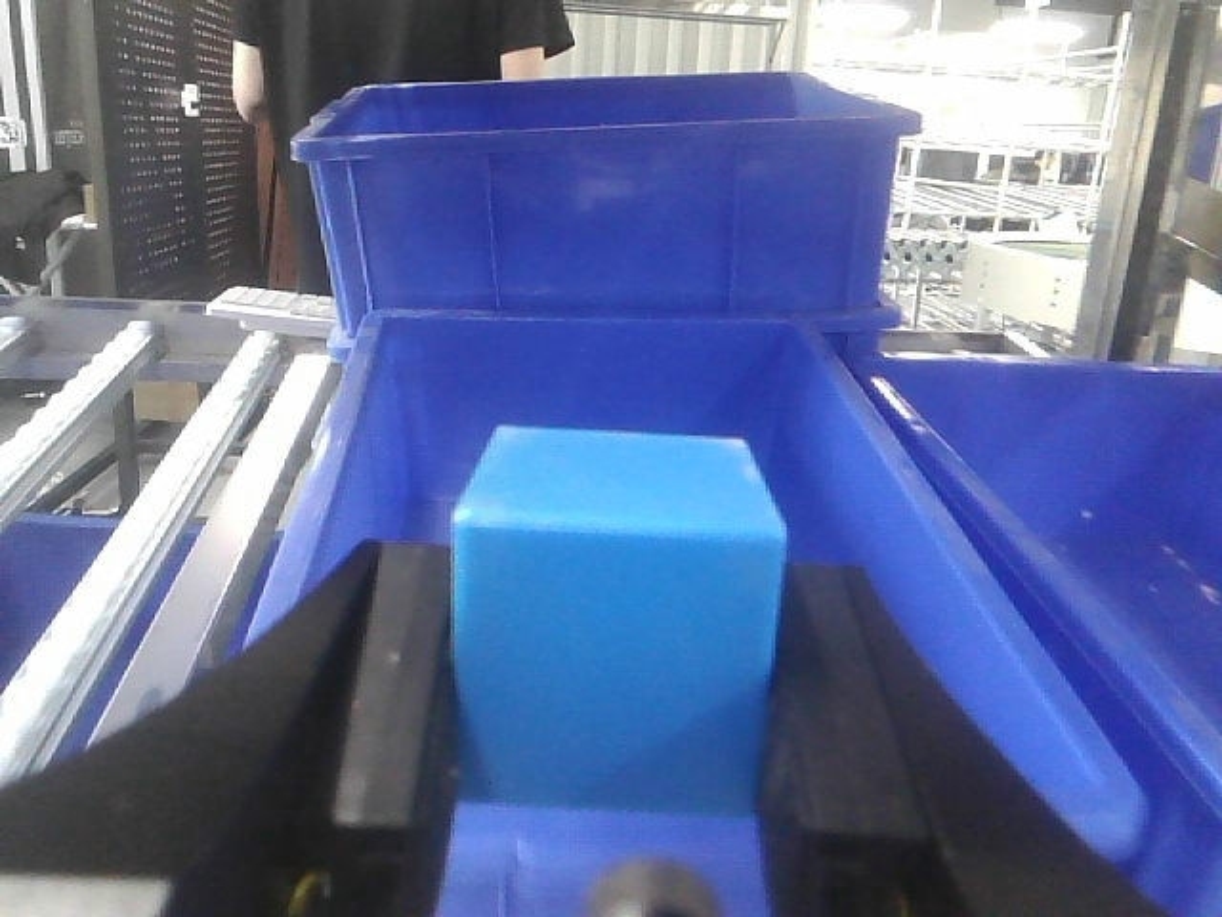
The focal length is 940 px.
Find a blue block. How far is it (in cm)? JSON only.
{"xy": [621, 554], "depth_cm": 9.7}
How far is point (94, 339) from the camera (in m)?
1.090
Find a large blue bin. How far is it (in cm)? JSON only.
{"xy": [434, 383], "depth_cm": 72.1}
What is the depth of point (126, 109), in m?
2.067
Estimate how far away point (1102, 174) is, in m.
1.026
